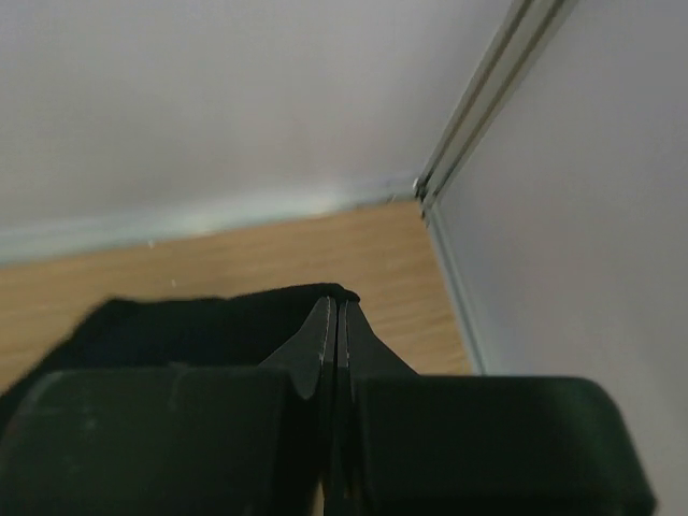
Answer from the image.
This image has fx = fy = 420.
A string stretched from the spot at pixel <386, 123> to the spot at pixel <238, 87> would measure 6.4 inches.
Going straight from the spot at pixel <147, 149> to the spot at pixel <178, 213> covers 5.1 inches.
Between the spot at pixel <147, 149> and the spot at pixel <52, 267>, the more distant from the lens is the spot at pixel <52, 267>.
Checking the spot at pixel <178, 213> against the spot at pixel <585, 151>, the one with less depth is the spot at pixel <585, 151>.
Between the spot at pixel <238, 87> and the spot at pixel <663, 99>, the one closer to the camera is the spot at pixel <663, 99>.
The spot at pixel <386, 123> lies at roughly 17.5 inches from the camera.
